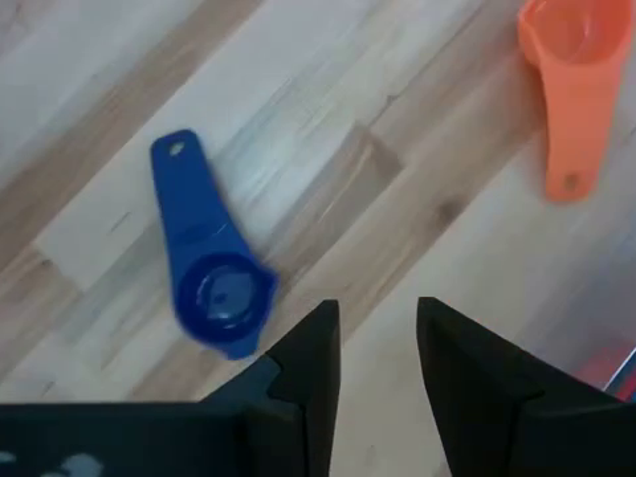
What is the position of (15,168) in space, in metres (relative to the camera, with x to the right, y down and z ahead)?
(-0.179, -0.041, 0.260)

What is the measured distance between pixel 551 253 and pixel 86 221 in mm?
278

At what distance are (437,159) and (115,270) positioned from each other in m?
0.202

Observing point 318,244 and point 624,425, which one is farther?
point 318,244

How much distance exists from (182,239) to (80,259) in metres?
0.070

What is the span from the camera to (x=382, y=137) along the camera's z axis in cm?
25.7

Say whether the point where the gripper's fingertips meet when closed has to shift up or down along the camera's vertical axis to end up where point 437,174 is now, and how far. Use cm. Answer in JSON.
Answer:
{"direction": "up", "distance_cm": 5.9}

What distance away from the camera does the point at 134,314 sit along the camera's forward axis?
0.836 feet

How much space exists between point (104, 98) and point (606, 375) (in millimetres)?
343

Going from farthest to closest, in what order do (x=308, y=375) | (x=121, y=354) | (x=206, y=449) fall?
(x=121, y=354) > (x=308, y=375) > (x=206, y=449)

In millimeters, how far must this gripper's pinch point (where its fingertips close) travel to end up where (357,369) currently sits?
153

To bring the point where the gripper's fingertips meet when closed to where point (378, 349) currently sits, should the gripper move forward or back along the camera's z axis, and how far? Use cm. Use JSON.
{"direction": "forward", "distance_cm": 14.2}

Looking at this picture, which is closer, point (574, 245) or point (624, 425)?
point (624, 425)

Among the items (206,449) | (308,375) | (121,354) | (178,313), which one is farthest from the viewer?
(121,354)

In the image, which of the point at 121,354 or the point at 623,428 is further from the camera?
the point at 121,354

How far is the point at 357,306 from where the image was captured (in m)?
0.252

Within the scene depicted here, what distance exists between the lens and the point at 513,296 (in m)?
0.250

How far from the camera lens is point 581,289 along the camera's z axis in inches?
9.82

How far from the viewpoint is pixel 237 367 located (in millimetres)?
252

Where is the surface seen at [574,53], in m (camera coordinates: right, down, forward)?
(0.145, -0.105, 0.236)

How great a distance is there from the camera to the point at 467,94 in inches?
10.11

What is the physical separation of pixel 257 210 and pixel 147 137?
0.258ft

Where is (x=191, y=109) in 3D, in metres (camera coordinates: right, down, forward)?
(-0.075, -0.077, 0.260)

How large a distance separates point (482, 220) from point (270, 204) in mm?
127

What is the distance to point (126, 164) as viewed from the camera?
259 mm

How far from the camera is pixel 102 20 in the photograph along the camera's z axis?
0.864 feet

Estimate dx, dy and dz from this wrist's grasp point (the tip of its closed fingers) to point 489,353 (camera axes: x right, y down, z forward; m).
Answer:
(0.014, -0.001, -0.037)
